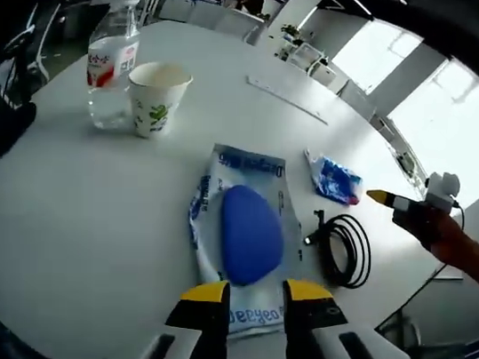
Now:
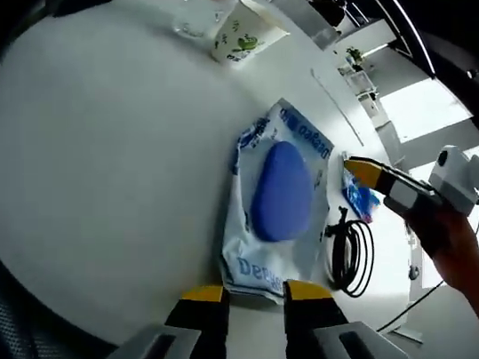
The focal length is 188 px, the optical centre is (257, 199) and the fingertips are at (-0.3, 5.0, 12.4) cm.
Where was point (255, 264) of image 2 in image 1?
[239, 310]
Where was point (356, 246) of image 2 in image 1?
[348, 238]
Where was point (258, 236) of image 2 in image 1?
[237, 285]
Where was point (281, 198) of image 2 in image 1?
[246, 244]
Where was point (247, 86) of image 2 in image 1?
[180, 146]
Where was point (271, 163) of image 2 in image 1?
[228, 216]
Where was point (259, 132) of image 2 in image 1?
[205, 194]
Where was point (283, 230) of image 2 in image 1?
[260, 269]
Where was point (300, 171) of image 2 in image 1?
[259, 205]
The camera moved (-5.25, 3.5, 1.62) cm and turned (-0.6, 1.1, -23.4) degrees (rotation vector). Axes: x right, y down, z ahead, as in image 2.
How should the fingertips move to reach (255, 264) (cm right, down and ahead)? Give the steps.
In image 1: (239, 310)
Lens distortion: too large to triangulate
Depth by eye ≈ 12.3 cm
Right of the camera ≈ -0.1 cm
Down from the camera ≈ 4.4 cm
From the fingertips = (right, down, depth) - fingertips = (-0.1, 4.4, 12.3) - (-0.3, 5.0, 12.4) = (0.2, -0.6, -0.1) cm
Between the fingers? yes
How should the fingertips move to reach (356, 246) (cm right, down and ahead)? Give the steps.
In image 1: (348, 238)
Lens distortion: too large to triangulate
Depth by eye ≈ 26.5 cm
Right of the camera ≈ 15.9 cm
Down from the camera ≈ 7.5 cm
From the fingertips = (right, down, depth) - fingertips = (15.9, 7.5, 26.5) - (-0.3, 5.0, 12.4) = (16.2, 2.5, 14.1) cm
Between the fingers? no
